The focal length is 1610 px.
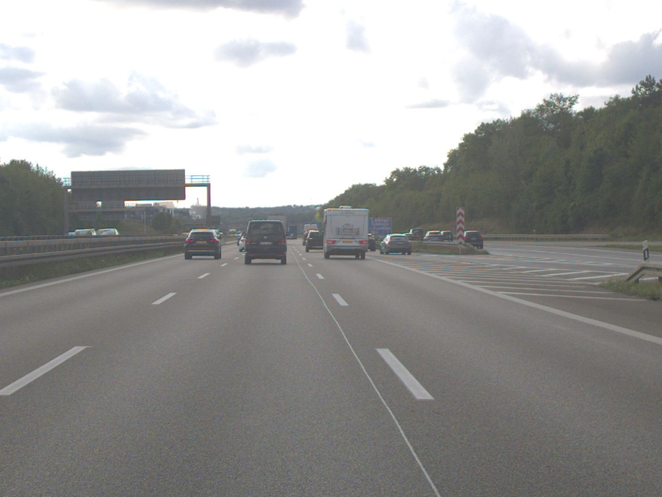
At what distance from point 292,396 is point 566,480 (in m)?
5.03

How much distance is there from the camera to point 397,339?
73.0 ft

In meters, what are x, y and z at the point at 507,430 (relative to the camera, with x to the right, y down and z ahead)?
(1.35, 1.39, 12.37)

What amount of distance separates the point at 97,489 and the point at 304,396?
5.34m

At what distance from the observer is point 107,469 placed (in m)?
10.1

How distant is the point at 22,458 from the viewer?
419 inches

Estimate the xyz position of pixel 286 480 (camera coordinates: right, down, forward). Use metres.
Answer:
(-0.27, 1.40, 9.78)

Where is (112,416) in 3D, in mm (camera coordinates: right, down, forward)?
(-1764, 1348, 12982)

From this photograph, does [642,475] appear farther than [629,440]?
No

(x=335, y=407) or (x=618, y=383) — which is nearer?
(x=335, y=407)

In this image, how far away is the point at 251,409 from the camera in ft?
44.8

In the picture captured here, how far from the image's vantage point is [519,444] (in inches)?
455

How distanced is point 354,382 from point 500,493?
6.65m

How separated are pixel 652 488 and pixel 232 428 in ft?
12.3

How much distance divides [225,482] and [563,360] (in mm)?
10058

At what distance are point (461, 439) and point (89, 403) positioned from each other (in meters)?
3.79

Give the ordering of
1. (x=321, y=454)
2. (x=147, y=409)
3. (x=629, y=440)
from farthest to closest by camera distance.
(x=147, y=409), (x=629, y=440), (x=321, y=454)

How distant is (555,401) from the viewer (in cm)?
1456

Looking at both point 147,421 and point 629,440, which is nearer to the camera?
point 629,440

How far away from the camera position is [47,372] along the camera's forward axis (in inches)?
657

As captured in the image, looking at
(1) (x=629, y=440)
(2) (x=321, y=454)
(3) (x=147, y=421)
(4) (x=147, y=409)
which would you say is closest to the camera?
(2) (x=321, y=454)

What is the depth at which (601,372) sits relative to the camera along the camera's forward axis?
17.6m

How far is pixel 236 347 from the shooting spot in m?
20.4
